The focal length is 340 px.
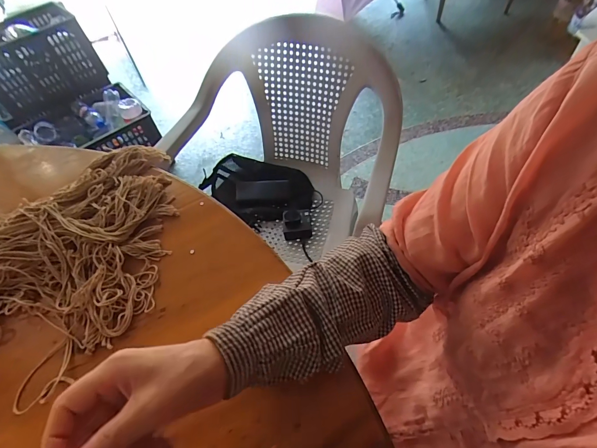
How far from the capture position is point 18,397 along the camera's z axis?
1.137 feet

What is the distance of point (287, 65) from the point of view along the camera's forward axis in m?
0.832

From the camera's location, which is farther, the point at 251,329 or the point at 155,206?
the point at 155,206

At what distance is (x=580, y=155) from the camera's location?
204 mm

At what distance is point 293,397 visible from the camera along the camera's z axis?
12.94 inches

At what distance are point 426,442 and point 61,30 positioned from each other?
5.652ft

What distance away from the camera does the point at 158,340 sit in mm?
371

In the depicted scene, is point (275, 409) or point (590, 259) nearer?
point (590, 259)

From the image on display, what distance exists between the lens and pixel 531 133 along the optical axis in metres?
0.227

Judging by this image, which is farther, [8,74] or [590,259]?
[8,74]

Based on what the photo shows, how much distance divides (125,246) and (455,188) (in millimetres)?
389

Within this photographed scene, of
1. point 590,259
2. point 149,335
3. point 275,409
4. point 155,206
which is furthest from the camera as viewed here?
point 155,206

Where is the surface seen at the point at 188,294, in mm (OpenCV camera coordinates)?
(-130, 84, 399)

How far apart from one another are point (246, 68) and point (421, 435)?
2.707 ft

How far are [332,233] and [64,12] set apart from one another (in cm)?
142.7

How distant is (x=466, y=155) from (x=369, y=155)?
4.329ft

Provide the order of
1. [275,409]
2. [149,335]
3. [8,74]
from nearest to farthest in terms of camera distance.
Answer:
[275,409] → [149,335] → [8,74]

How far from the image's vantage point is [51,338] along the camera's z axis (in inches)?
14.89

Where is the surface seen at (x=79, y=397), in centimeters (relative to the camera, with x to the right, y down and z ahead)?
(-15.0, 11.9, 23.0)

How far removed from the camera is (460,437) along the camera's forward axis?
0.369 meters

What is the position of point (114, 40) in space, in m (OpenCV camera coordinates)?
(-1.127, -1.124, 2.051)

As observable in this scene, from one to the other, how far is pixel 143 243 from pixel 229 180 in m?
0.556

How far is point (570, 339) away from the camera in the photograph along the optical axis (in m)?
0.229
